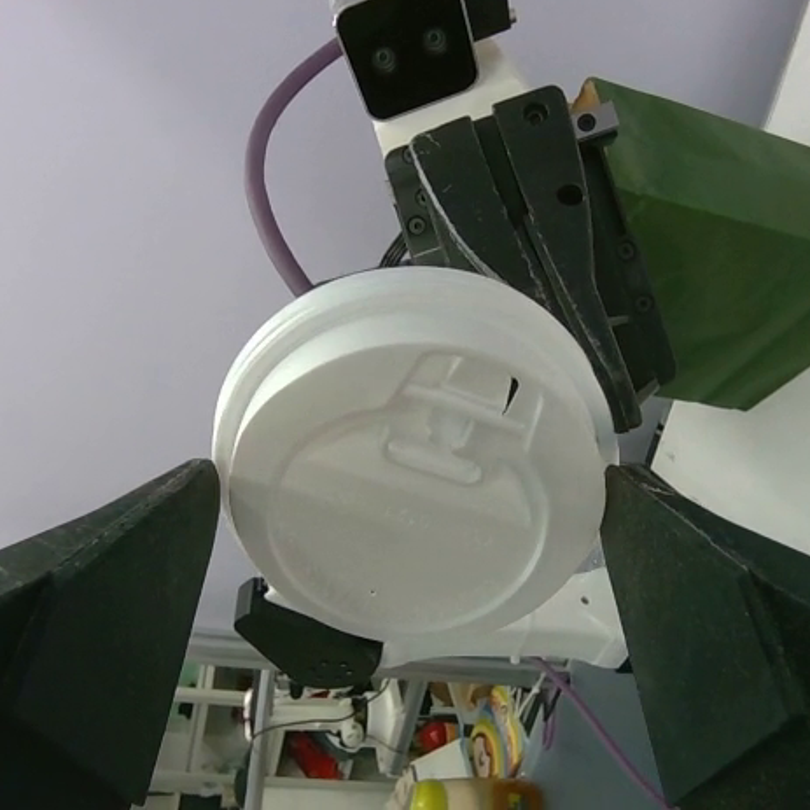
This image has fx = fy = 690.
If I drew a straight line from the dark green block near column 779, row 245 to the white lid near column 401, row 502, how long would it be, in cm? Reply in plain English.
I get 43.3 cm.
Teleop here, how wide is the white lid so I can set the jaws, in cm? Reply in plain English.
I'd say 8.2 cm.
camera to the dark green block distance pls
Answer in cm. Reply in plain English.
It's 47.1 cm away.
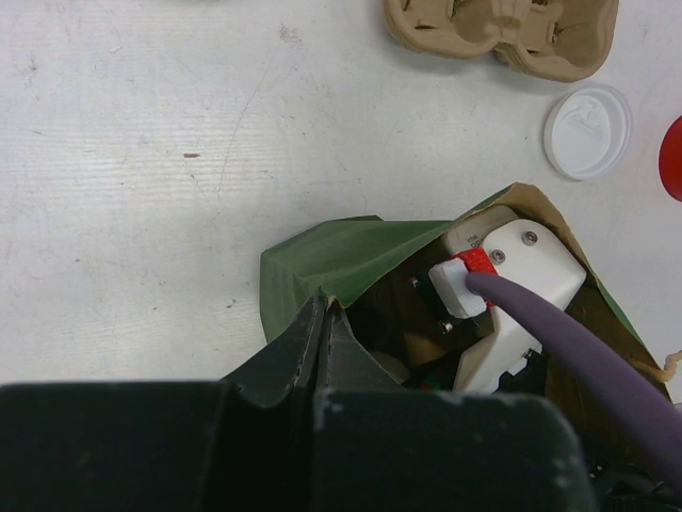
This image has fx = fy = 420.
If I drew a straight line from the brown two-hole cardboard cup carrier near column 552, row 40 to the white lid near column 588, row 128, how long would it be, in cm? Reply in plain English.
I get 9.7 cm.
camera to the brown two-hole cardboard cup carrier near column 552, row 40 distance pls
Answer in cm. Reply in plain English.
It's 39.7 cm away.
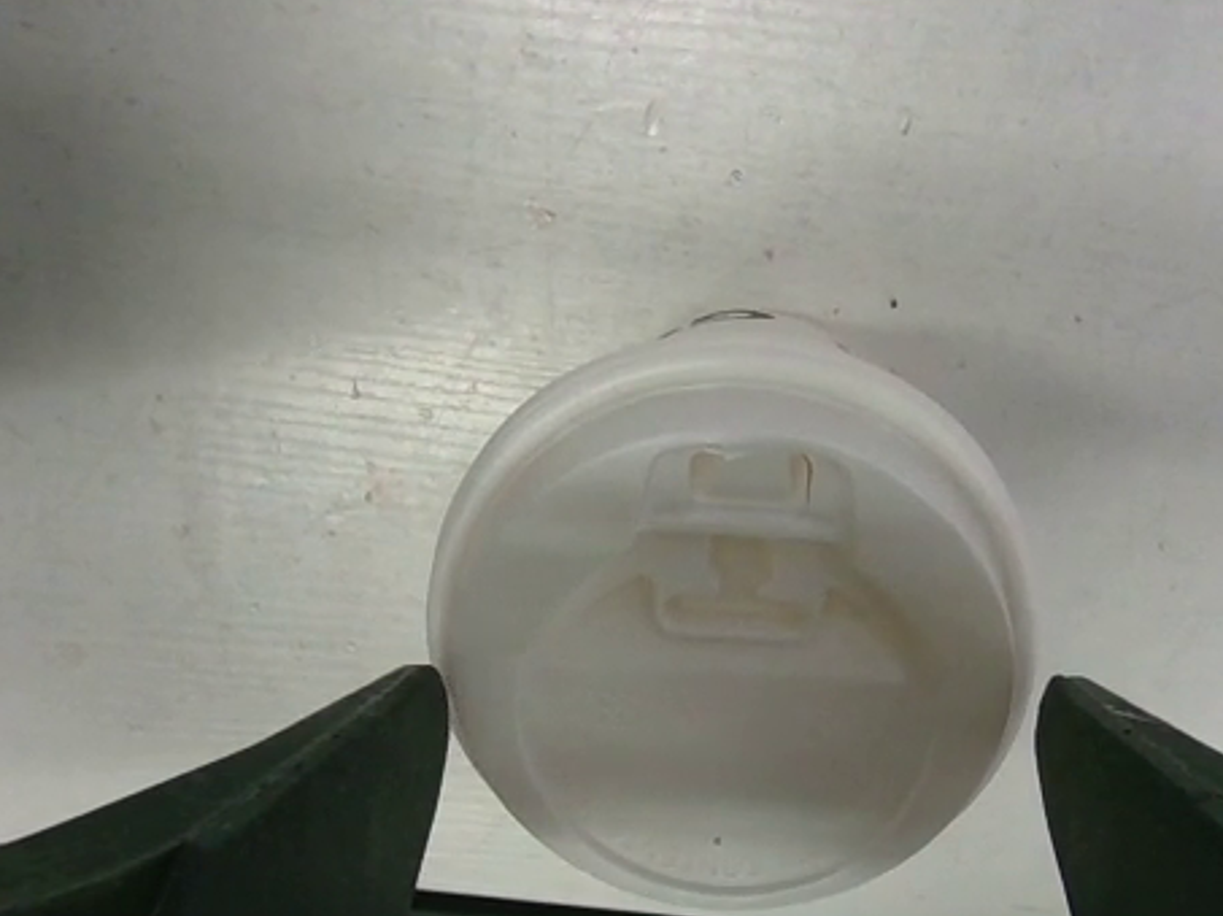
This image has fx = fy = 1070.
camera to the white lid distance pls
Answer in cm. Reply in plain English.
It's 14.1 cm away.
